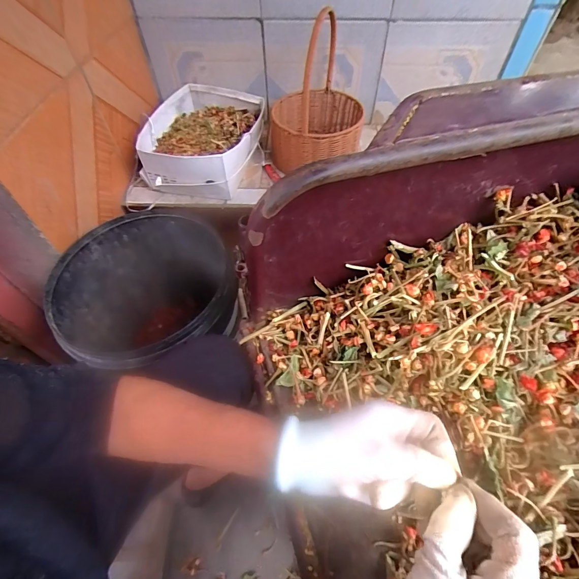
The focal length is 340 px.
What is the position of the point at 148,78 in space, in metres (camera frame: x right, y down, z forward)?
(-0.367, -0.550, 0.877)

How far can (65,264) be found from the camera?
590 mm

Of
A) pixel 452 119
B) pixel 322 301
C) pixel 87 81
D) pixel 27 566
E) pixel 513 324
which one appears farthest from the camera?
pixel 87 81

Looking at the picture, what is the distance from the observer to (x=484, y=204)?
0.400 m

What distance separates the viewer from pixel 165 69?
2.865 feet

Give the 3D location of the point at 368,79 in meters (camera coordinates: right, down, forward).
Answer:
(0.205, -0.546, 0.874)

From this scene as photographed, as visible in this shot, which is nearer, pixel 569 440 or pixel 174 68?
pixel 569 440

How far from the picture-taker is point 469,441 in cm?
31.6

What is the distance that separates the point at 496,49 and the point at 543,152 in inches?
26.06

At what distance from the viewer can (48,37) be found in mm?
550

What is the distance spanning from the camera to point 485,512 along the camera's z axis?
0.733 feet

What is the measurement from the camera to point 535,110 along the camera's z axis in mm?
316

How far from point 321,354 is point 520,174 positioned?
0.303 meters

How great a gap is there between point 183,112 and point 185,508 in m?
0.898

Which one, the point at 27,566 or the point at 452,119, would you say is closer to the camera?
the point at 27,566

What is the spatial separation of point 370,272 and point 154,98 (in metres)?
0.800

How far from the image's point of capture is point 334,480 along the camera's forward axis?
0.254 metres

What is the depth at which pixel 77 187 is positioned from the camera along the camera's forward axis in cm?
64.1

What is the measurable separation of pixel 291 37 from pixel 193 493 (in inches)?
41.79

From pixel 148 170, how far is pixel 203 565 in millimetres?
797

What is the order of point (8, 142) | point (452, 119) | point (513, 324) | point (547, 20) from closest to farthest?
point (452, 119) → point (513, 324) → point (8, 142) → point (547, 20)

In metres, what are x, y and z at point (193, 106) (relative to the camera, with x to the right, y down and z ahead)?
(-0.252, -0.481, 0.886)
